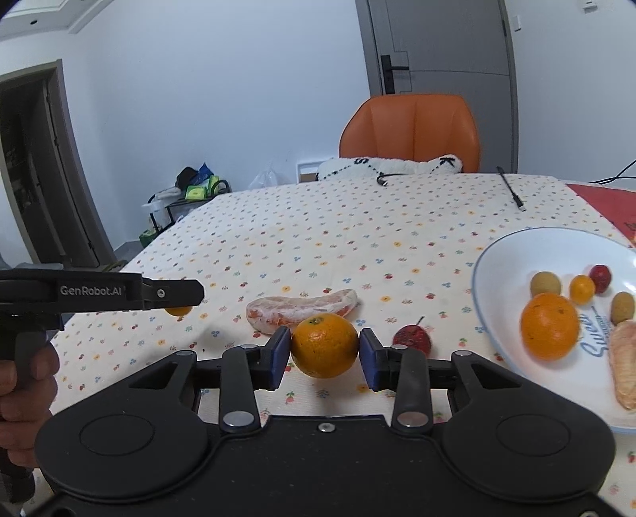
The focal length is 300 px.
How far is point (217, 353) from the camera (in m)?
0.21
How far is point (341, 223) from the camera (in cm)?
38.1
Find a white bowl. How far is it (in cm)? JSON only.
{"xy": [512, 254], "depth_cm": 21.0}
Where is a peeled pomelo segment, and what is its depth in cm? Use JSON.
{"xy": [300, 309], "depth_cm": 21.1}
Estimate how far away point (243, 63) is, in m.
1.48
